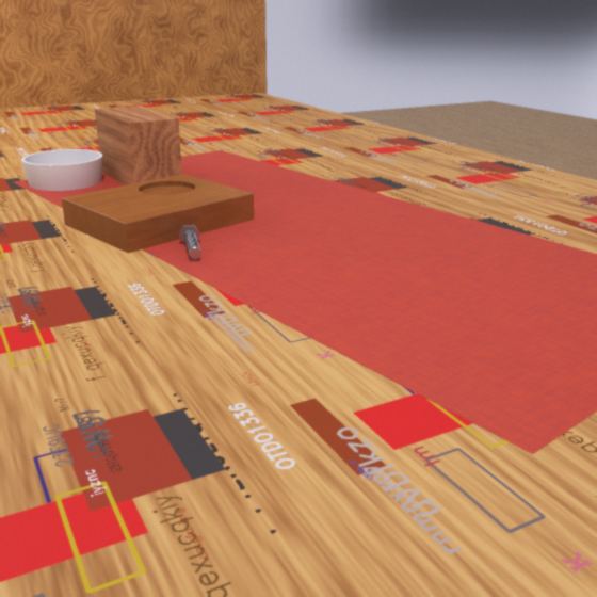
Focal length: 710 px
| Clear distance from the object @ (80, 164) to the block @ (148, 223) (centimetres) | 8.6 |
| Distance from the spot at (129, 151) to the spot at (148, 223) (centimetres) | 15.5 |
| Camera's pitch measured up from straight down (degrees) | 67 |
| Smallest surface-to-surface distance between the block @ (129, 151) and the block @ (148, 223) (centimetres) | 4.0 |
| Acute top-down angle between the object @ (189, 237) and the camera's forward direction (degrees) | 13 |
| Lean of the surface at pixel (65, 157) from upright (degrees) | 5 |
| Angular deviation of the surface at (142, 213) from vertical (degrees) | 89 |
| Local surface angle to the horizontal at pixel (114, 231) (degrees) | 90 |
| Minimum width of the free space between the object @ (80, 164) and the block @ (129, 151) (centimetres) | 0.6 |
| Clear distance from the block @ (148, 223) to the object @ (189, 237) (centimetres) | 0.6 |
